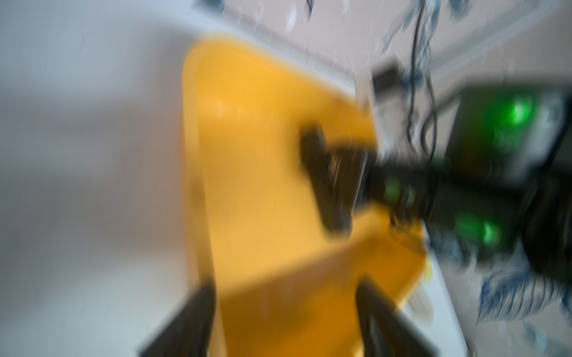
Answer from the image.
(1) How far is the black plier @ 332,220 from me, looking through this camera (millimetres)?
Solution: Around 261 mm.
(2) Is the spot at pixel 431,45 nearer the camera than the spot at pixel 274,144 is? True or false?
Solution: False.
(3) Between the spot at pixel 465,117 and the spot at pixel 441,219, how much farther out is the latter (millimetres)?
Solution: Around 29 mm.
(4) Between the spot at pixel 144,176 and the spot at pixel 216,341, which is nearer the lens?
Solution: The spot at pixel 216,341.
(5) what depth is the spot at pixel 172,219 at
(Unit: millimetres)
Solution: Around 162 mm.
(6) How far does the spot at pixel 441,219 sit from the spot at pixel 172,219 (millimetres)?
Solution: Around 220 mm.
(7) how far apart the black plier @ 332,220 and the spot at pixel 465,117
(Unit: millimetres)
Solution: Around 167 mm.
